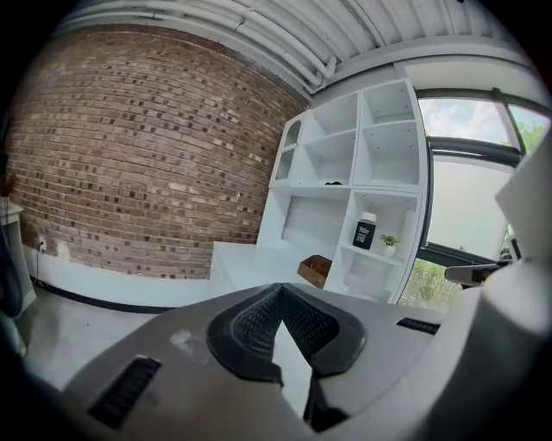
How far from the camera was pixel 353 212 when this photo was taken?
1.734 ft

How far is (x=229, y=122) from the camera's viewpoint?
86.1 cm

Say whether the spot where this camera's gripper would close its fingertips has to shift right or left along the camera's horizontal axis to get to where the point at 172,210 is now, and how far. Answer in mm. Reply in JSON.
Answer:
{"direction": "left", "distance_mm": 752}

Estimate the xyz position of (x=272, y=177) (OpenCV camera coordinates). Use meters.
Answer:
(-0.050, -0.353, 1.040)

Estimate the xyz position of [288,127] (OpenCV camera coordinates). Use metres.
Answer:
(0.088, -0.795, 0.974)

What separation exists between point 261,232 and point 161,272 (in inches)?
34.79

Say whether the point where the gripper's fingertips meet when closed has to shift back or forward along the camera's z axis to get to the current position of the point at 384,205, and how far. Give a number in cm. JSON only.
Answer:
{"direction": "forward", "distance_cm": 42.0}

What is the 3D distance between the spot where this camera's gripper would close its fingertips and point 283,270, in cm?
64.7

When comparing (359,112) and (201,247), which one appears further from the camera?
(201,247)

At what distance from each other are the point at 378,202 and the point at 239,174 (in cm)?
97.2

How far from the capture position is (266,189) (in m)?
1.179

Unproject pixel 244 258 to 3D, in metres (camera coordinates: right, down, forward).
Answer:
(-0.200, 0.232, 0.742)

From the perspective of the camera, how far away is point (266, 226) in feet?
3.598

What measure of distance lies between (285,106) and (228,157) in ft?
2.795

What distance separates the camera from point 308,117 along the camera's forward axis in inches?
31.56

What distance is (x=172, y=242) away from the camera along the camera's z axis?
803mm

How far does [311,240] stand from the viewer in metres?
0.994

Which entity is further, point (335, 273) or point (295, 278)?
point (295, 278)

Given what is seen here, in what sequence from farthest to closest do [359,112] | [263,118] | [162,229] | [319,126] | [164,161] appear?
[263,118], [319,126], [162,229], [164,161], [359,112]

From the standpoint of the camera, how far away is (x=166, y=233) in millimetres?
769

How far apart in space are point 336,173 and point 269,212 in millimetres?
601

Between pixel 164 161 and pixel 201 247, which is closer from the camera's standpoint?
pixel 164 161

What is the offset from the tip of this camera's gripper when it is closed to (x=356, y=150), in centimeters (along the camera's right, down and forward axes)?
(35.4, -37.5, 39.7)

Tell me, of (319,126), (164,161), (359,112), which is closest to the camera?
(359,112)

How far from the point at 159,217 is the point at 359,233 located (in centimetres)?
119.7

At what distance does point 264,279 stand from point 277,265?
20.3 cm

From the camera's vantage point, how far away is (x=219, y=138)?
33.52 inches
